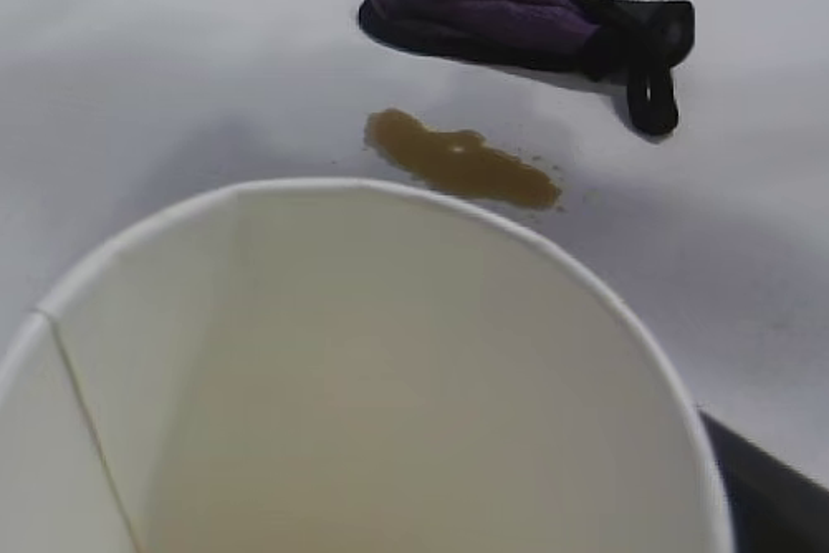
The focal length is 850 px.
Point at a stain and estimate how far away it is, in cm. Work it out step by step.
Location: (454, 163)
Opposite edges: (366, 136), (559, 189)
Size in the image = sqrt((559 - 366)^2 + (189 - 136)^2) = 200 px
Real size ≈ 7.5 cm
Distance = focal length * real size / size in the image = 850 * 7.5 / 200 = 31.9 cm
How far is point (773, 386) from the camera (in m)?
0.260
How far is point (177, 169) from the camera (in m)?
0.308
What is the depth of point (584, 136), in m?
0.335
